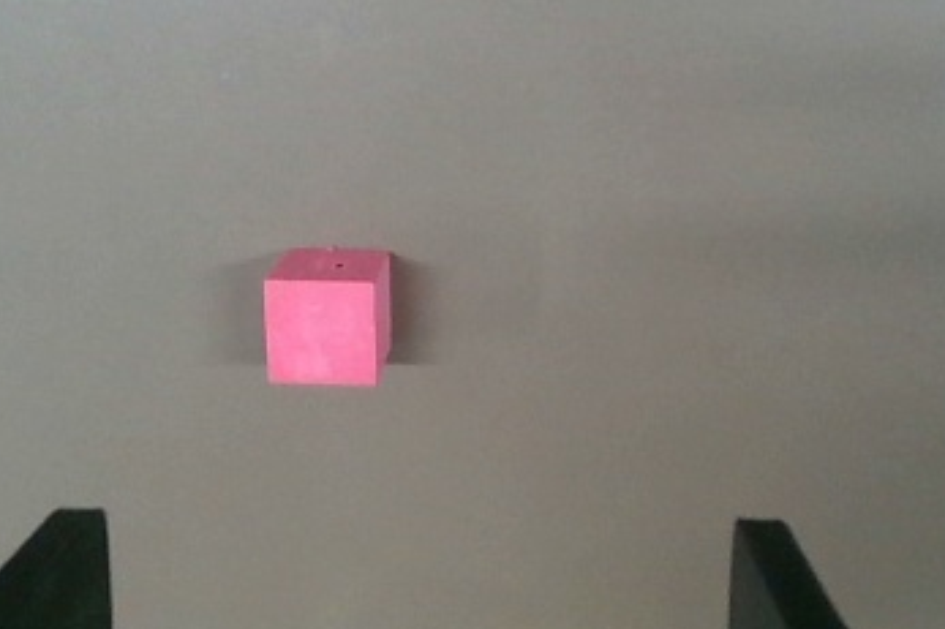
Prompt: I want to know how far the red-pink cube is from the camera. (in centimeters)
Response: 56.2

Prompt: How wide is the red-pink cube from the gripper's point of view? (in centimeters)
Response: 6.6

